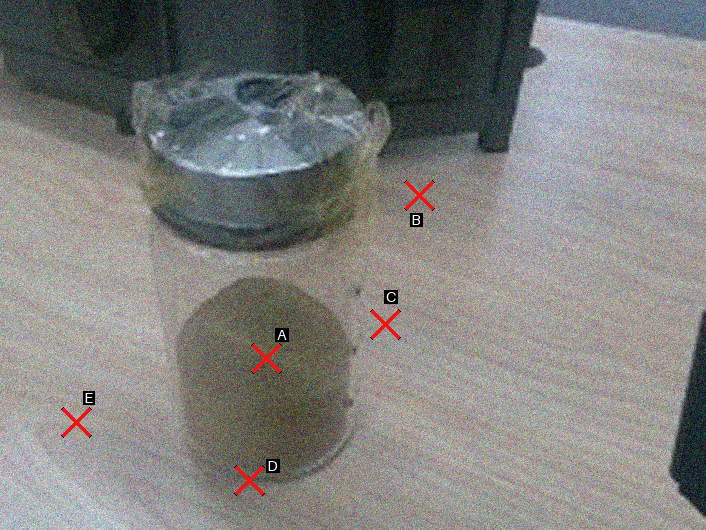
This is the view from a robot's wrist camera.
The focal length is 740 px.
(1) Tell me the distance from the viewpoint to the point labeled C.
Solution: 12.0 inches.
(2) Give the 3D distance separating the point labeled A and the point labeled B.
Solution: 7.8 inches.
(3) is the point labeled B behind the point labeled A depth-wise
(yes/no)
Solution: Yes.
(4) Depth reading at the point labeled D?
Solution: 9.4 inches.
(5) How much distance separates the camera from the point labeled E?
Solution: 10.1 inches.
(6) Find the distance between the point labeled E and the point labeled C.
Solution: 5.0 inches.
